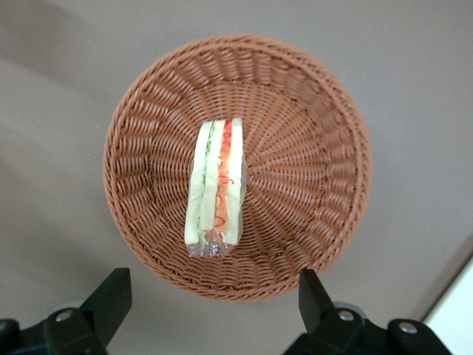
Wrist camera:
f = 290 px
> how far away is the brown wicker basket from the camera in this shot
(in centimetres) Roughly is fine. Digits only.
34
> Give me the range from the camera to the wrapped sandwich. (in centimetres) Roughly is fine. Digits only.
25
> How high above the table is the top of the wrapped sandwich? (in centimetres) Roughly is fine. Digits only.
13
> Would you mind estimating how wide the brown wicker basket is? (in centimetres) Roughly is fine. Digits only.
29
